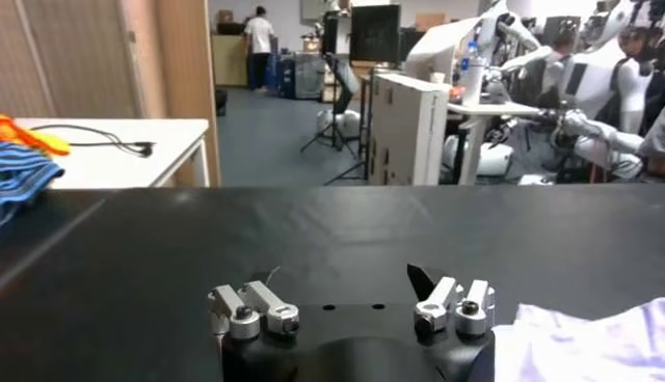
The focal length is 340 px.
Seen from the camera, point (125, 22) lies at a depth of 1537 mm.
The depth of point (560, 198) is 607 mm.
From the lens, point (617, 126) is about 1711 mm away.
